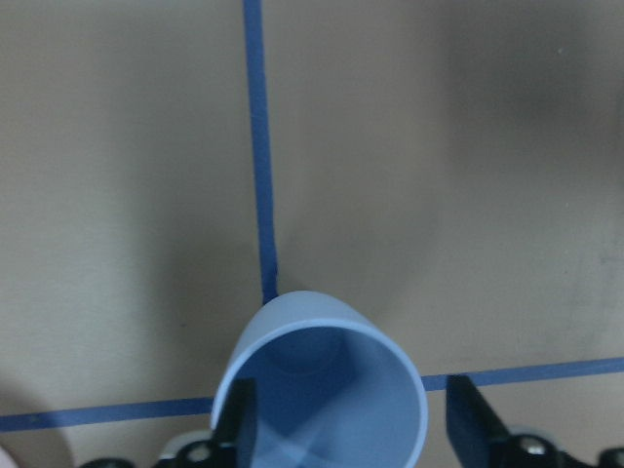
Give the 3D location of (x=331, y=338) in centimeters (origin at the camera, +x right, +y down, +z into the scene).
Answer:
(1.0, 6.1, 26.6)

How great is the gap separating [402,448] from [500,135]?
18.4 cm

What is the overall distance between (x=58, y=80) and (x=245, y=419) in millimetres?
210

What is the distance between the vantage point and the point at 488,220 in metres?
0.271

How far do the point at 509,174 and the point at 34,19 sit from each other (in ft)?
0.904

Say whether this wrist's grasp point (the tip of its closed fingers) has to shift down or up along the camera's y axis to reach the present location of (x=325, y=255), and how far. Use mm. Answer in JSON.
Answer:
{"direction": "up", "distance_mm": 46}

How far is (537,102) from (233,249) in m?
0.198

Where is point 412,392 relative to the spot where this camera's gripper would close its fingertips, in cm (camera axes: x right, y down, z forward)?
(2.7, 0.6, 2.2)

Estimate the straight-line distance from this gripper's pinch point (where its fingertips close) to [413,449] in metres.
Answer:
0.039

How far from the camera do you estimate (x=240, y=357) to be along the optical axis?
16.8 cm

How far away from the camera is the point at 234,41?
24.6 centimetres

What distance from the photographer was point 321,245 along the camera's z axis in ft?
0.863

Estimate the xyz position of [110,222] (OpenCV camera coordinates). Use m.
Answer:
(-0.113, -0.007, 0.250)

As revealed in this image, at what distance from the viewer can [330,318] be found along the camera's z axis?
0.189 meters

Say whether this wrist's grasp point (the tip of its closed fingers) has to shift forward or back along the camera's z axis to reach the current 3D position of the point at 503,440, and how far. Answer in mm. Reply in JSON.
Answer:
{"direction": "back", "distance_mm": 48}

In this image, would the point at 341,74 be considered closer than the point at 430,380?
Yes

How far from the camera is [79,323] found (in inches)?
10.02

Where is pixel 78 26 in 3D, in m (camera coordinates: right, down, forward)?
(-0.125, -0.110, 0.238)

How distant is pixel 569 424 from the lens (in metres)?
0.291

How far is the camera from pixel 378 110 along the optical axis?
25.8 centimetres

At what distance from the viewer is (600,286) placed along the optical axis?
28.3 cm

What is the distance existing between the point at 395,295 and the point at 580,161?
0.454 ft

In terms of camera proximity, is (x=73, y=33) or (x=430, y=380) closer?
(x=73, y=33)

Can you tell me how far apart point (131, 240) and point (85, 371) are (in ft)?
0.265
